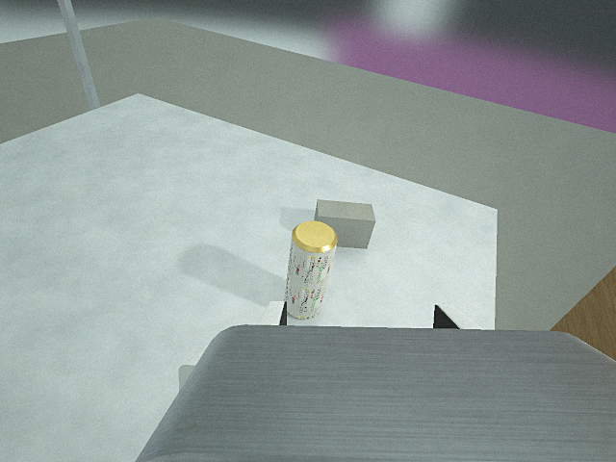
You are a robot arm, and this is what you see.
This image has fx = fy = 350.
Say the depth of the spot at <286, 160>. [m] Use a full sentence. The camera is separated from the spot at <286, 160> by 0.773 m.
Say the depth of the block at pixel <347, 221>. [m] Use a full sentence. The camera is separated from the block at pixel <347, 221> by 0.543 m.
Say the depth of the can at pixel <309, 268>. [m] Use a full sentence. The camera is separated from the can at pixel <309, 268> by 0.393 m.
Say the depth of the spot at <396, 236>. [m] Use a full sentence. The camera is separated from the spot at <396, 236> by 0.618 m.
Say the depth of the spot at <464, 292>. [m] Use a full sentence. The camera is separated from the spot at <464, 292> by 0.536 m.
